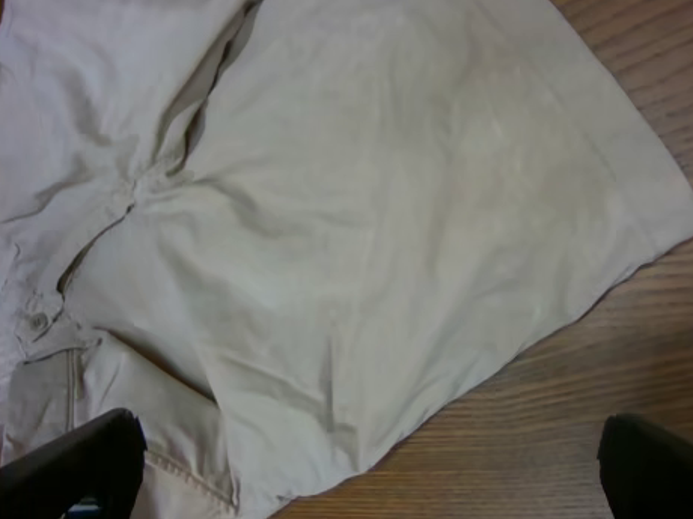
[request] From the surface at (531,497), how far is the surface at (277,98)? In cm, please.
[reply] Approximately 29.7 centimeters.
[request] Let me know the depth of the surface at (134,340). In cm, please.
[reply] Approximately 41.2 centimeters.
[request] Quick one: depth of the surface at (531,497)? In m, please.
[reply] Approximately 0.255 meters.
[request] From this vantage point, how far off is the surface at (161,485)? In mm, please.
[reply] Approximately 373 millimeters.
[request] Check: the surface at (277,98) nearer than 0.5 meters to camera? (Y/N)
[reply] Y.
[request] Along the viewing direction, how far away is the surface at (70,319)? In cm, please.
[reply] Approximately 45.7 centimeters.
